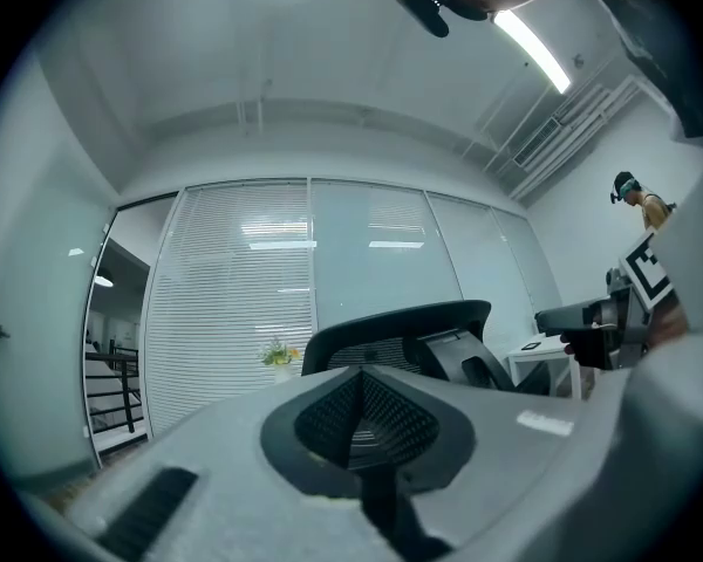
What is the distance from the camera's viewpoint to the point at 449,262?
1326 millimetres

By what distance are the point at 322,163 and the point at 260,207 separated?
0.729m

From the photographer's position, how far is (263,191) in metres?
1.201

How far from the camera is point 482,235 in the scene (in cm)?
158.0

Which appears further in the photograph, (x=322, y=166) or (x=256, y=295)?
(x=322, y=166)

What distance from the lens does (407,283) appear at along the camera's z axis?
1.171 meters

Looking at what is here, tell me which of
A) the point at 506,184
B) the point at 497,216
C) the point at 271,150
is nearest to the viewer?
the point at 271,150

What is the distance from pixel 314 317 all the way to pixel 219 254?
2.395ft

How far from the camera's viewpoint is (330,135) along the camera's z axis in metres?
1.631

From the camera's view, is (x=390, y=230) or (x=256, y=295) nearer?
(x=256, y=295)

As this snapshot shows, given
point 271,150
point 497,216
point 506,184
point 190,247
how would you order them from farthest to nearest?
point 506,184 > point 497,216 > point 271,150 > point 190,247

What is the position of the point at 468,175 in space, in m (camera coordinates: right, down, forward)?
(1.653, -1.515, 2.025)

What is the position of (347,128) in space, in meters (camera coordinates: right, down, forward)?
(-0.052, -1.861, 1.757)

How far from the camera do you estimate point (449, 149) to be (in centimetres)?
214.6

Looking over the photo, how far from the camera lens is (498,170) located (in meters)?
2.266

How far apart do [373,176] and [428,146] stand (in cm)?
138.5

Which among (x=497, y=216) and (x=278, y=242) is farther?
(x=497, y=216)

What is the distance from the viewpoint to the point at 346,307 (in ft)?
3.373

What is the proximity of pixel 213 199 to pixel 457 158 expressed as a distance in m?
3.140

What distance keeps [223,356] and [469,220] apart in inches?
92.06

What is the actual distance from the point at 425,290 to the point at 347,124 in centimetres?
220.0

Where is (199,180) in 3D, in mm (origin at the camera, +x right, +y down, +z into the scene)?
(-1269, -842, 1095)

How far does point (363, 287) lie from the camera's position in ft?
3.594
